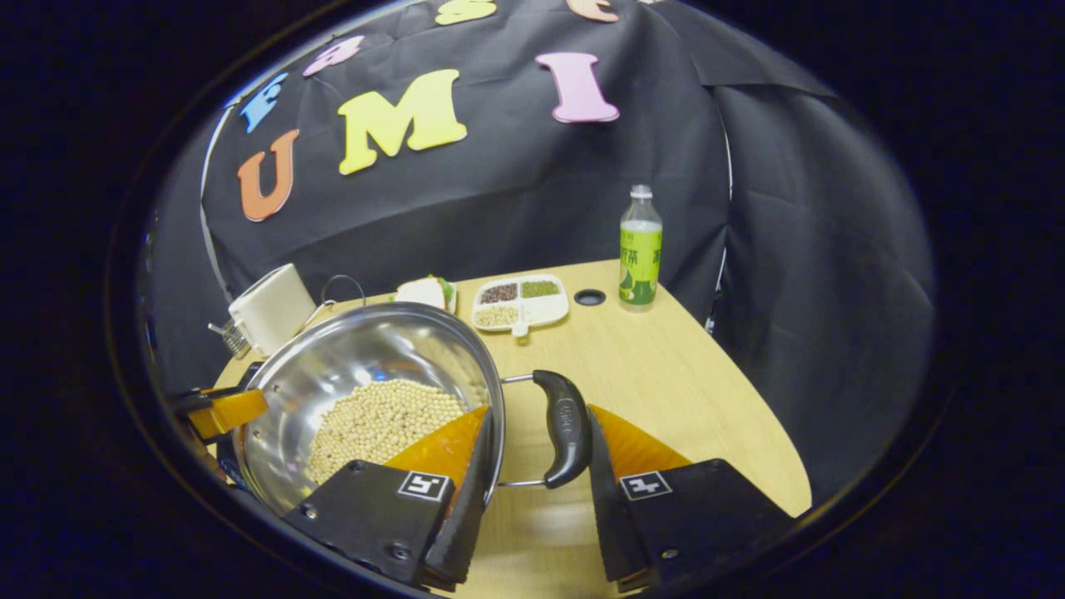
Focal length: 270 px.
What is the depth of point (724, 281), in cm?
74.0
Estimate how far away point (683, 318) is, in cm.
38.2
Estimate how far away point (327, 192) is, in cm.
49.8
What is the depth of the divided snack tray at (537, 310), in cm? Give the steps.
Actual size ~ 16.7 cm
Edge pixels: (471, 312), (567, 300)
Apparent size = sqrt((567 - 471)**2 + (312 - 300)**2) = 97 px
Distance from the camera = focal length * actual size / apparent size = 270 * 16.7 / 97 = 46.5 cm
